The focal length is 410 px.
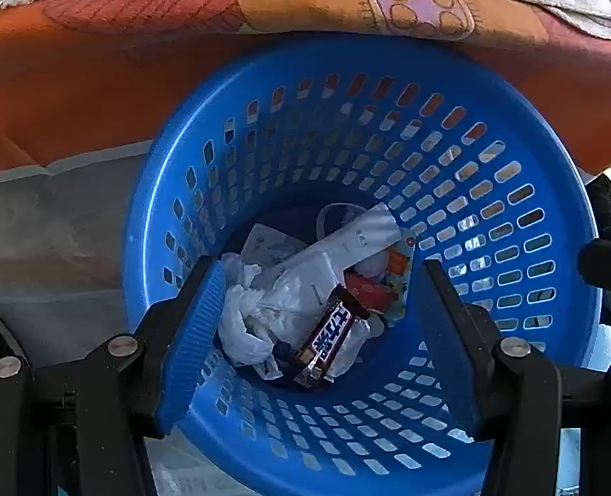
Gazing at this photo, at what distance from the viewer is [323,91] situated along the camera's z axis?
0.240 meters

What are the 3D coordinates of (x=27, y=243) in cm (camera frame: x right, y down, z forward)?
(-29.8, 1.0, 37.1)

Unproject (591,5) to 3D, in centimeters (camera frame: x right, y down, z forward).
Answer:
(18.7, -14.5, 18.2)

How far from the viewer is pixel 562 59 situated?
185 millimetres

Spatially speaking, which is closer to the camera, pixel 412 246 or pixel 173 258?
pixel 173 258

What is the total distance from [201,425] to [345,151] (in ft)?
0.799

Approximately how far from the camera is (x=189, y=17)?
127 mm

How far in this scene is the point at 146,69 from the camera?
6.89 inches

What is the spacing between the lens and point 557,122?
11.60 inches

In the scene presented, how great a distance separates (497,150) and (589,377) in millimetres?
208

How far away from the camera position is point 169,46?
0.524ft

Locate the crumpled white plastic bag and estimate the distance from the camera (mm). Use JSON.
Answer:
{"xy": [261, 309], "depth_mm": 340}

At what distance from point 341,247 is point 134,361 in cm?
30.5

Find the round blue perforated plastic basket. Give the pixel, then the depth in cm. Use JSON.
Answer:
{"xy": [507, 222], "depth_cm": 26.7}

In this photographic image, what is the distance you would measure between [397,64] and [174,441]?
374 mm

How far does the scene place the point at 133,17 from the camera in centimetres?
12.1

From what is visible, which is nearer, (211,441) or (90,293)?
(211,441)

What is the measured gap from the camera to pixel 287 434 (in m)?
0.224
